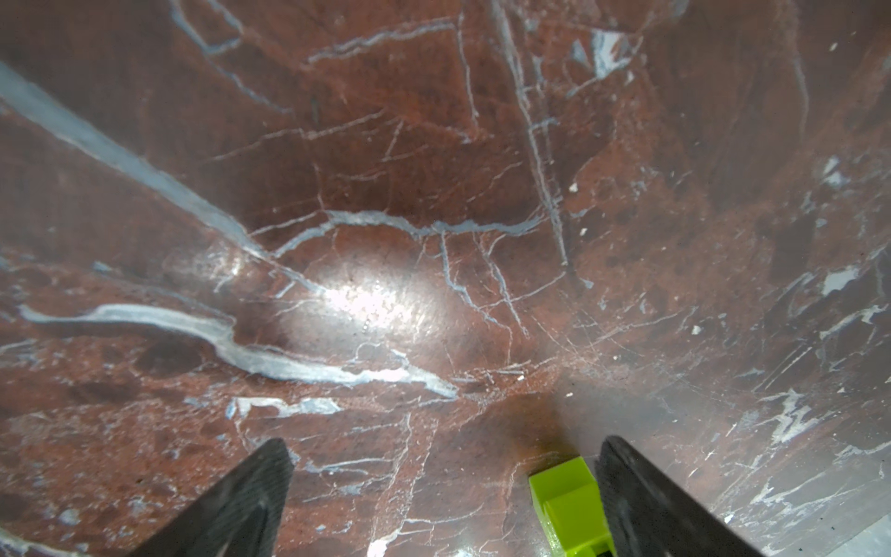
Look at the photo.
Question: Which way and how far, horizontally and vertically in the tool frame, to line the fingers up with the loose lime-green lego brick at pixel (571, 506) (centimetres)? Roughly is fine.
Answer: Right: 6 cm and down: 8 cm.

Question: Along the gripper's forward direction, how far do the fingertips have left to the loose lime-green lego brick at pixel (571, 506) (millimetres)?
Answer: 29 mm.

